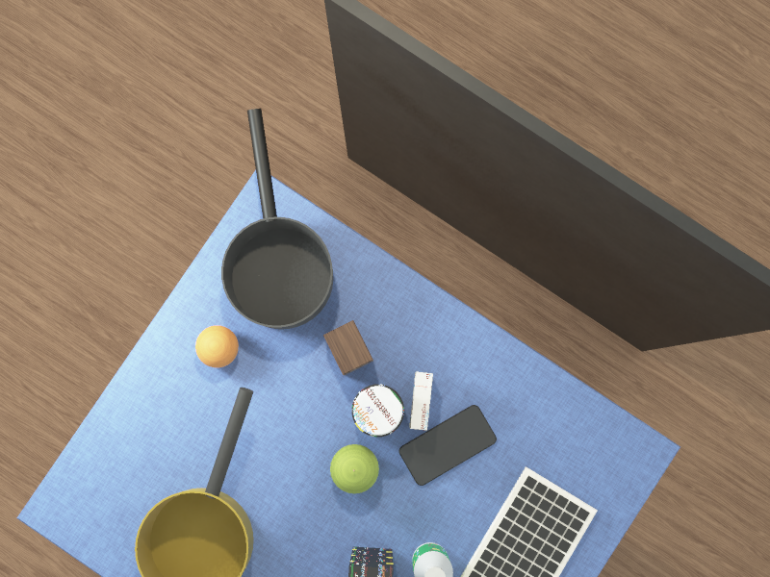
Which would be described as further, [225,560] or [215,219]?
[215,219]

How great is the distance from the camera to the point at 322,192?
2875 mm

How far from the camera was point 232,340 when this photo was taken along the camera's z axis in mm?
1879

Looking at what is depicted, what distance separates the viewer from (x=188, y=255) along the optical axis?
2.862 metres

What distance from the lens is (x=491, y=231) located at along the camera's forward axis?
2608 mm

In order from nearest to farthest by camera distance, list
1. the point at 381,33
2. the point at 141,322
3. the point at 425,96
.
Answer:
1. the point at 381,33
2. the point at 425,96
3. the point at 141,322

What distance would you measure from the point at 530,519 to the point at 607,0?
150.4cm

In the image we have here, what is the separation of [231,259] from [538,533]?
644mm

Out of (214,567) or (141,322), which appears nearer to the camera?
(214,567)

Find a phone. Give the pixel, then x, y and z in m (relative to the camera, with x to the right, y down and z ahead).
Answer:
(448, 444), at (0.099, 0.247, 1.909)

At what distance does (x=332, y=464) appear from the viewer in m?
1.864

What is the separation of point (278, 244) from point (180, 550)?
0.506 metres

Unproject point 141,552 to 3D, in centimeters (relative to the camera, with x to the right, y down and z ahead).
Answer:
(-36.9, 40.1, 183.9)

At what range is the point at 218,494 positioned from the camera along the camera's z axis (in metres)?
1.822

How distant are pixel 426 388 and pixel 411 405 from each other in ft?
0.245

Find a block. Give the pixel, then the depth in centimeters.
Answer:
[347,347], 185.9 centimeters

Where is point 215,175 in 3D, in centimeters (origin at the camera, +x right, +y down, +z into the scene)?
(-40.4, -26.9, 287.9)

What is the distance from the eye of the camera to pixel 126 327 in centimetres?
284.7

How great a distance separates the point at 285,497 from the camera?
75.19 inches
